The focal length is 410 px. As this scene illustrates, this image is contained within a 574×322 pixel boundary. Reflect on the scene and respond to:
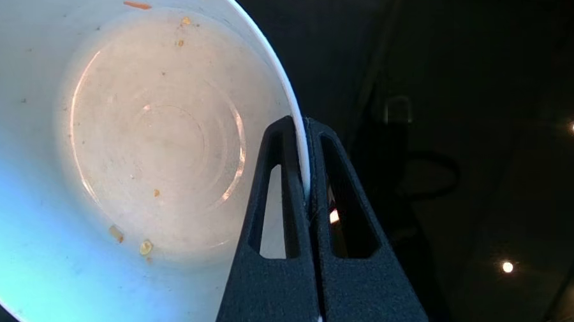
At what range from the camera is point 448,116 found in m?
0.208

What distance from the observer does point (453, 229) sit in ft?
0.707

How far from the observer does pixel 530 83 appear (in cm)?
20.0

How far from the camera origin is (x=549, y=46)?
0.646 ft

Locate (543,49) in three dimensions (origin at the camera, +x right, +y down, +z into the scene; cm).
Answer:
(12.0, -5.3, 19.7)

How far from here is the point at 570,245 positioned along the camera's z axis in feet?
0.682

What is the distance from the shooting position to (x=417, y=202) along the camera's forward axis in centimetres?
21.7

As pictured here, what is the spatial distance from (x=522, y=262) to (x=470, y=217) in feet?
0.110

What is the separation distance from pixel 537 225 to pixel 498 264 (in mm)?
27

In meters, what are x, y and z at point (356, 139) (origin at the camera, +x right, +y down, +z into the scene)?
(0.035, -0.011, 0.215)

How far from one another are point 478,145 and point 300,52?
3.90 inches

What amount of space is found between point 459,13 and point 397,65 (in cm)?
3.8

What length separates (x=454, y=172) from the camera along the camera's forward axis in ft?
0.693

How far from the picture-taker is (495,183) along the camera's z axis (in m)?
0.209

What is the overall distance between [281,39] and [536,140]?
13.3 centimetres

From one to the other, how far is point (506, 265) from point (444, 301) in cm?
3.6

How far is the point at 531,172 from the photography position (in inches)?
8.11

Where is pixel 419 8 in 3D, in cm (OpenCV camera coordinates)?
(6.4, -7.5, 20.2)
